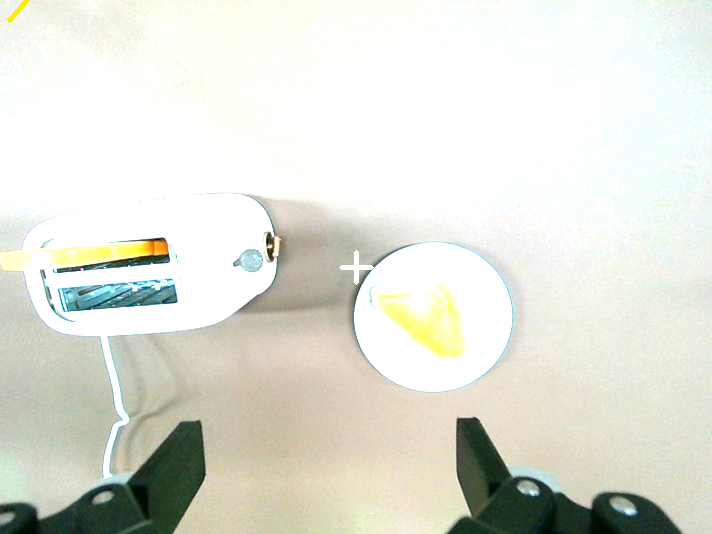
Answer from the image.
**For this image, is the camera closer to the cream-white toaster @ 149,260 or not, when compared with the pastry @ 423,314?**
yep

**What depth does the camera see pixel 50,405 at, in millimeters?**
652 mm

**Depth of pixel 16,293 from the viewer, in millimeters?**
619 mm

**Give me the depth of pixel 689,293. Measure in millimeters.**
533 mm

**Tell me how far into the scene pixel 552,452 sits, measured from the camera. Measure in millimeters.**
592 mm

